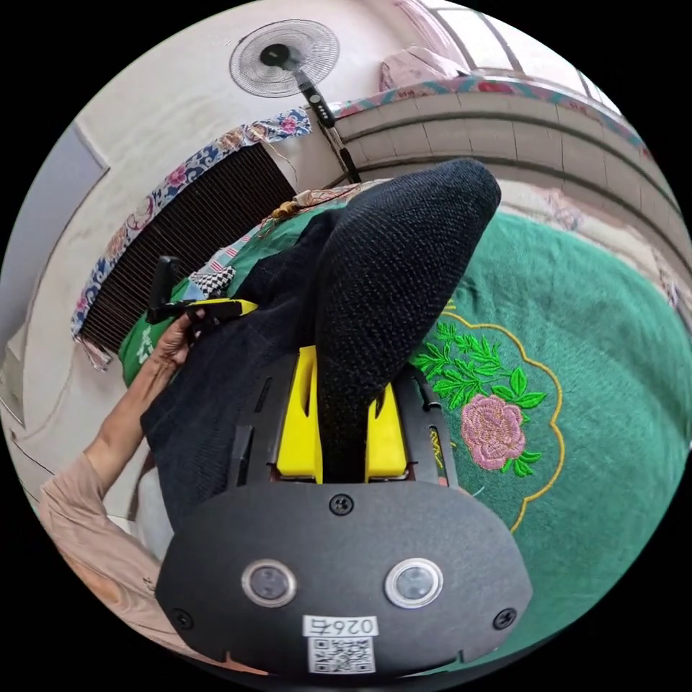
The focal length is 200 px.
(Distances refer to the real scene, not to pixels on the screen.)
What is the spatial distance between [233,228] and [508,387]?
114.7cm

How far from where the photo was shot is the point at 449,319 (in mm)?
189

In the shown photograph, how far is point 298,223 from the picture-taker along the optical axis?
21.36 inches

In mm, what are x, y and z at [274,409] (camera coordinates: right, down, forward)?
(-30, 24, 78)

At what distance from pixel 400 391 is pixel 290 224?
674 millimetres

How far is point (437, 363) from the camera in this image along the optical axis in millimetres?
171

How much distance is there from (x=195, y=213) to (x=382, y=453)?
1.127 metres

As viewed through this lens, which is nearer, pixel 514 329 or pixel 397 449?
pixel 397 449

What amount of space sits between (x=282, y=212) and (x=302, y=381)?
2.428 ft

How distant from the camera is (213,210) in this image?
26.93 inches

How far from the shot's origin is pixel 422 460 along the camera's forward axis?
0.199ft

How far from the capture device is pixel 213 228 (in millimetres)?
735

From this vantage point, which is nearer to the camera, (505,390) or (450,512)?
(450,512)

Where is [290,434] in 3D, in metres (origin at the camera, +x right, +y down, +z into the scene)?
(-0.021, 0.031, 0.070)

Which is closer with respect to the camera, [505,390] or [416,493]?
[416,493]

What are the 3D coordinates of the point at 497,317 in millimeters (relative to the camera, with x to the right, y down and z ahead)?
(152, -34, 173)

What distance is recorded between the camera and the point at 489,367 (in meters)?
0.153

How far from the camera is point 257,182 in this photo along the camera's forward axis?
738mm

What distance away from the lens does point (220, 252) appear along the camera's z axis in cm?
77.5

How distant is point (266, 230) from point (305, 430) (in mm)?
809

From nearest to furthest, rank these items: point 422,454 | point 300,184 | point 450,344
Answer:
1. point 422,454
2. point 450,344
3. point 300,184

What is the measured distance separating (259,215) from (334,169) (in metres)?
0.634

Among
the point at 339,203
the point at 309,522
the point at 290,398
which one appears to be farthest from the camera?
the point at 339,203
